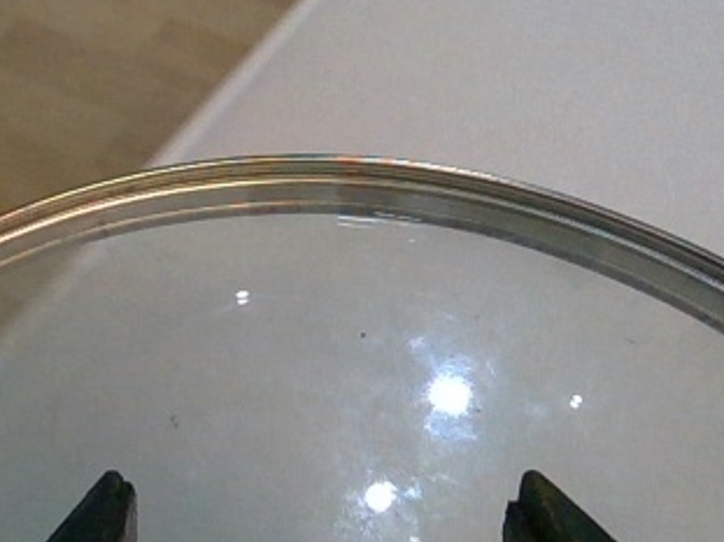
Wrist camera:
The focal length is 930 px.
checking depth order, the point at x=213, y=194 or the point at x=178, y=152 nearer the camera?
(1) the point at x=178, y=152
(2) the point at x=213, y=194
(2)

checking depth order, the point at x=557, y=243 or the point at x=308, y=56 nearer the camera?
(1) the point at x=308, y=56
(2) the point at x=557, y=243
(2)

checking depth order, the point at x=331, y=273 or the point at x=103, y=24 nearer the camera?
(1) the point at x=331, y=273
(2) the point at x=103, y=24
(1)

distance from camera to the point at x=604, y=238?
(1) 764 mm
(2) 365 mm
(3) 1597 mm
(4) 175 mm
(4)

